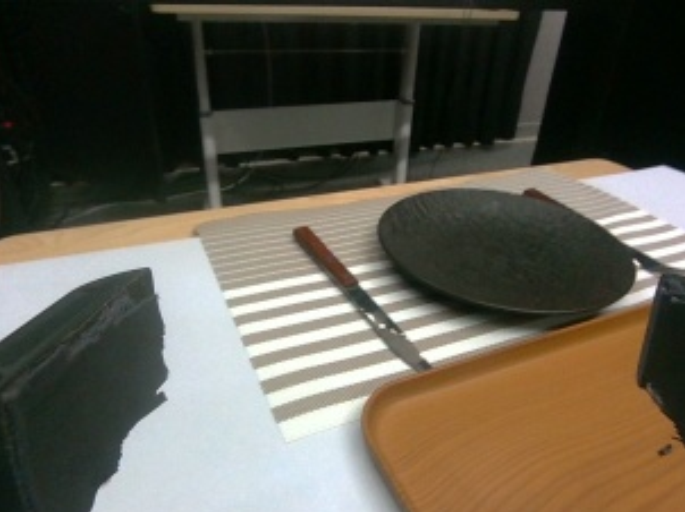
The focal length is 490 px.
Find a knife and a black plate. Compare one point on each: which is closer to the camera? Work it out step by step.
Knife: at (384, 327), depth ≈ 34.2 cm
Black plate: at (495, 248), depth ≈ 43.1 cm
Comparison: 34.2 < 43.1
Closer to the camera: knife
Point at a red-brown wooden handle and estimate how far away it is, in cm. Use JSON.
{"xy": [327, 263], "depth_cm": 39.6}
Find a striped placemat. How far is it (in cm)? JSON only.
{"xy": [323, 361], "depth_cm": 31.3}
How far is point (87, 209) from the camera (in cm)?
190.8
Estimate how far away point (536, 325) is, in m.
0.353
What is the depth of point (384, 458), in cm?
23.6
